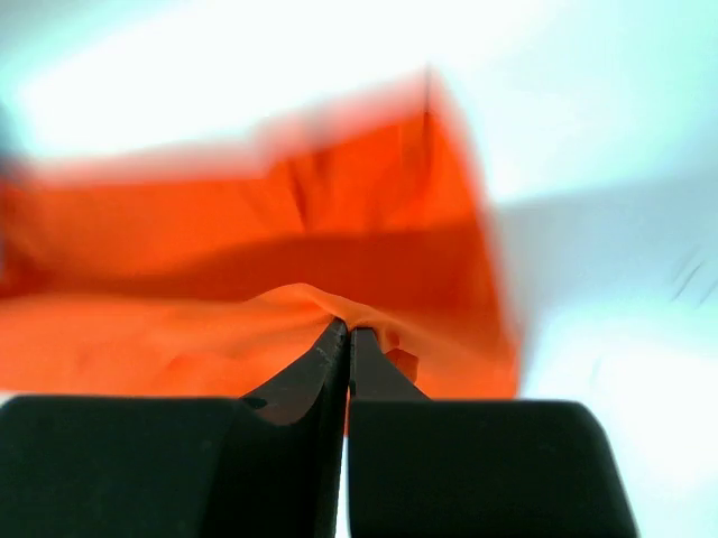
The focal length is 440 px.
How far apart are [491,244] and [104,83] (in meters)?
0.363

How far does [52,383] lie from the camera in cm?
39.1

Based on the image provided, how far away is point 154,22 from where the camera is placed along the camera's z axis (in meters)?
0.358

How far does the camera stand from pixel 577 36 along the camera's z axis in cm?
26.4

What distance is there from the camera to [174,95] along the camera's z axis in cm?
36.7

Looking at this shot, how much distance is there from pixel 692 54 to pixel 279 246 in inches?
11.57

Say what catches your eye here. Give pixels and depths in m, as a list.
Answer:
- orange-red t-shirt [168, 304]: 0.372 m

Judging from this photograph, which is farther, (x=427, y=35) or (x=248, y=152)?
(x=248, y=152)

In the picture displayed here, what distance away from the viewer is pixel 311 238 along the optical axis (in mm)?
339

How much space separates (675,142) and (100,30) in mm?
451

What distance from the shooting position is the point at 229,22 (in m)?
0.336

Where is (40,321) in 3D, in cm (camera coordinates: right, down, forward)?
(-29.8, 5.0, 39.6)

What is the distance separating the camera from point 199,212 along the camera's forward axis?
14.46 inches

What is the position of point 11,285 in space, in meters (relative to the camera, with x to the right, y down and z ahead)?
(-0.356, 0.019, 0.434)

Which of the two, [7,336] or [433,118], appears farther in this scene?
[7,336]

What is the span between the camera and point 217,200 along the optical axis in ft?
1.187

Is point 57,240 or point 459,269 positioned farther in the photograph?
point 57,240

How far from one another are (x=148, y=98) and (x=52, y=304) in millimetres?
212
